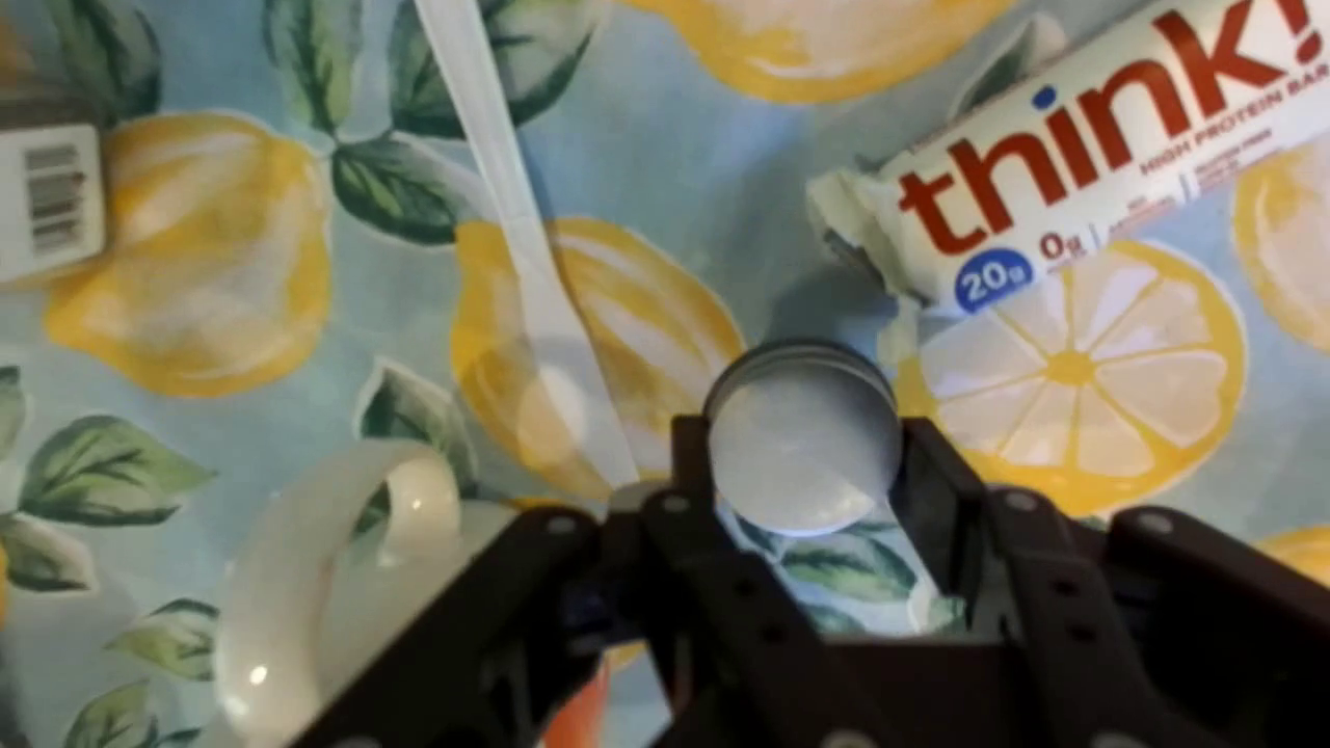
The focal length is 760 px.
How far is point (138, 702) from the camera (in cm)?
24.5
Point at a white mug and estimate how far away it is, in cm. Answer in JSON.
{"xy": [282, 623], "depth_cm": 12.5}
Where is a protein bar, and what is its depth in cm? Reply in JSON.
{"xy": [1101, 156], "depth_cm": 14.1}
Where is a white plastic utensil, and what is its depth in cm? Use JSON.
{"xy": [530, 249], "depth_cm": 17.9}
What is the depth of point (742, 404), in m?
0.163
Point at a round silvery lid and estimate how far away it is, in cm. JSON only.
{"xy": [805, 448], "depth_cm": 16.4}
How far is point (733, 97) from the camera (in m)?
0.162
